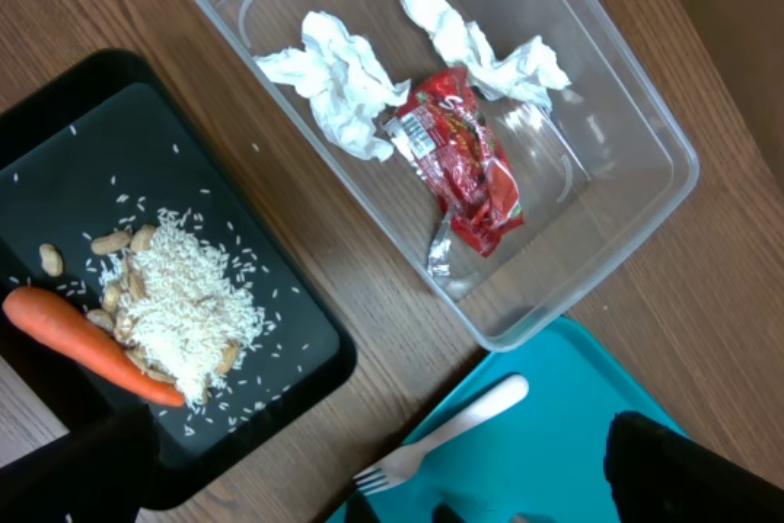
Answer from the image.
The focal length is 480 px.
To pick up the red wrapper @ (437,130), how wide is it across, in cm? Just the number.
6.0
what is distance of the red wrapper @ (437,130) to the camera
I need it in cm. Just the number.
34.7
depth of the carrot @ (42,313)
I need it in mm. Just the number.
308
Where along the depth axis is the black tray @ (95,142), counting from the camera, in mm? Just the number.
330
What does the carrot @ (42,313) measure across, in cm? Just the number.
2.4
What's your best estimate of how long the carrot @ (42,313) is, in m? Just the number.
0.133
